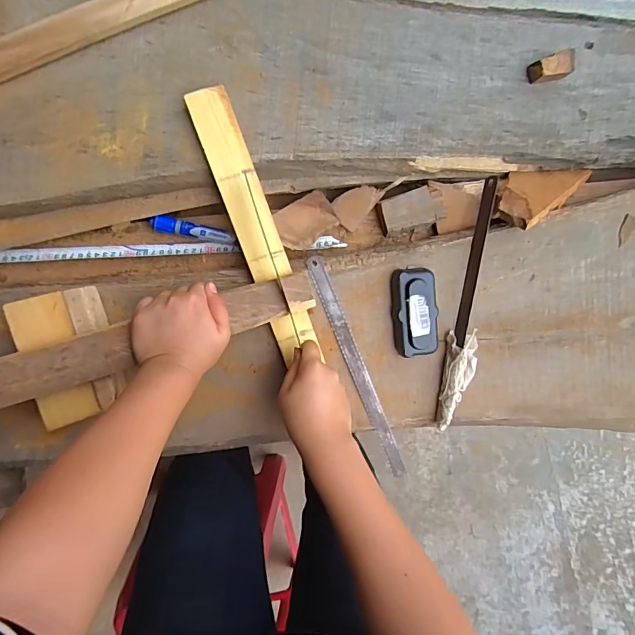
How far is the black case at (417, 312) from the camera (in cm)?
51.6
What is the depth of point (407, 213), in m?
0.526
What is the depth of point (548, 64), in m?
0.482
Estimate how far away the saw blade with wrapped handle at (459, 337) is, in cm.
52.1
